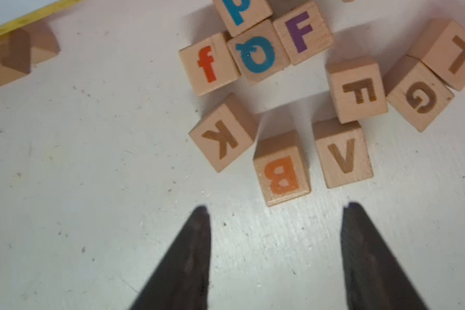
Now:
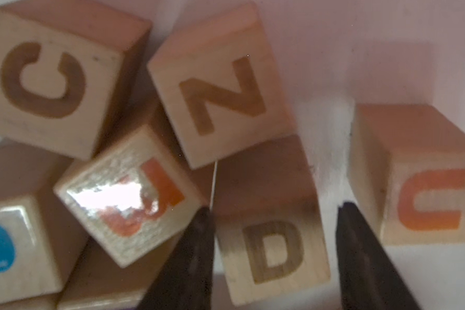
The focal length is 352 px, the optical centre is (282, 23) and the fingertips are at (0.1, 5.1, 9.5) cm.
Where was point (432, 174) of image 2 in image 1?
out of view
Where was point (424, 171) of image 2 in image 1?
out of view
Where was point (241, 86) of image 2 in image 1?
out of view
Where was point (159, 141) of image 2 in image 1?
out of view
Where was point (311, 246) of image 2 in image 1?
out of view
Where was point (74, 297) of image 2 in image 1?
[278, 16]
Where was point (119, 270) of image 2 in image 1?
out of view
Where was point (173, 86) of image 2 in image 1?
out of view
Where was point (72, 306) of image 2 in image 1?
[278, 20]
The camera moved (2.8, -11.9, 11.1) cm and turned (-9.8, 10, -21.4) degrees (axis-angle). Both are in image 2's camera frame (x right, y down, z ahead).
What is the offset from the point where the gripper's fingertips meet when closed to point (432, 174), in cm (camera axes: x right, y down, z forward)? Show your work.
Match in image 1: out of view, so can't triangulate
Depth ≈ 10.0 cm
Right of the camera ≈ 4.3 cm
Down from the camera ≈ 4.0 cm
From the fingertips = (right, down, depth) − fingertips = (4.3, 4.0, 10.0) − (0.1, 5.1, 9.5) = (4.2, -1.1, 0.5) cm
Between the fingers? maybe
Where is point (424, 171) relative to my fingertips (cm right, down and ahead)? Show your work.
Match in image 1: out of view, so can't triangulate
Depth ≈ 10.0 cm
Right of the camera ≈ 4.1 cm
Down from the camera ≈ 3.9 cm
From the fingertips = (right, down, depth) − fingertips = (4.1, 3.9, 10.0) − (0.1, 5.1, 9.5) = (4.0, -1.2, 0.5) cm
Between the fingers? maybe
